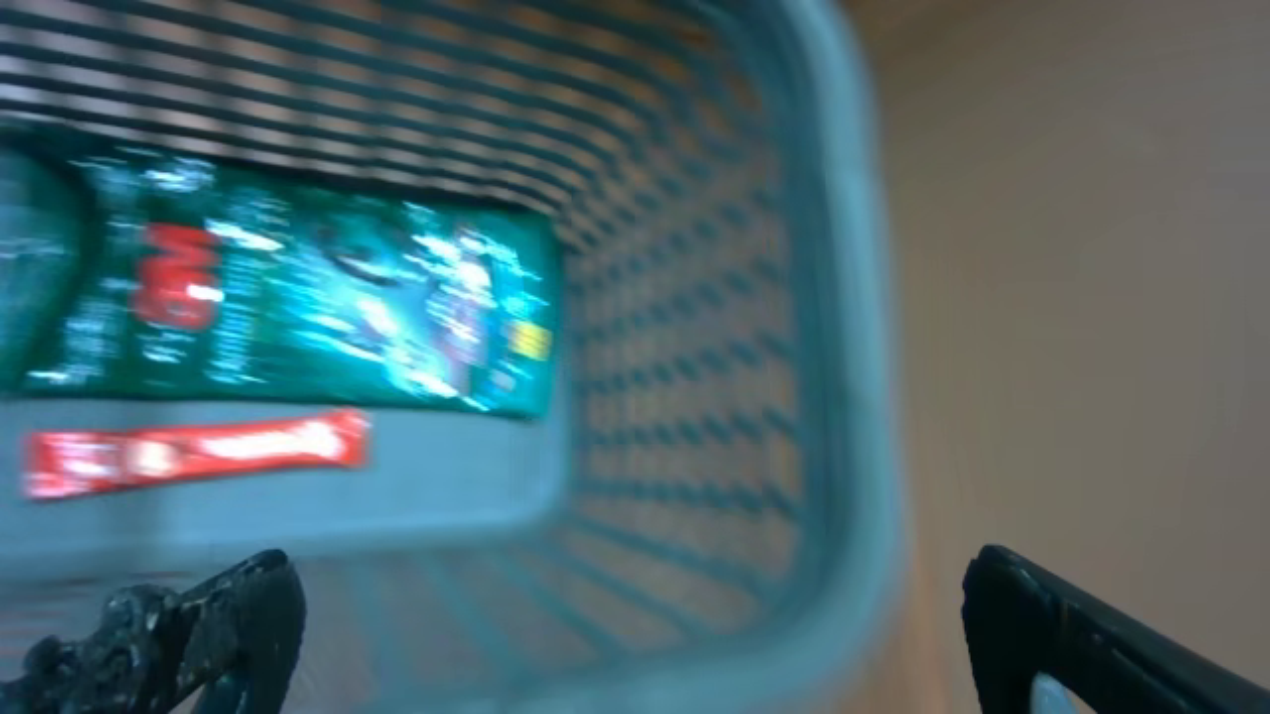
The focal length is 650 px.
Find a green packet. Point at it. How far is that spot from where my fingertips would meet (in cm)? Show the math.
Where the fingertips would meet: at (631, 586), depth ≈ 9.5 cm
Green packet: at (280, 288), depth ≈ 37.2 cm
Ahead = object depth - fingertip depth = 37.2 - 9.5 = 27.7 cm
Right of the fingertips ≈ -20.6 cm
Down from the fingertips ≈ -7.4 cm
Straight-line distance = √(ahead² + right² + down²) = √(27.7² + (-20.6)² + (-7.4)²) = 35.3 cm
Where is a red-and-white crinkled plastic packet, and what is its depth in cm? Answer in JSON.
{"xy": [82, 463], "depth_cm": 32.8}
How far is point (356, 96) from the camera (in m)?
0.321
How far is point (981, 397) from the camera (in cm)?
59.8
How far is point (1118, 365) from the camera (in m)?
0.491
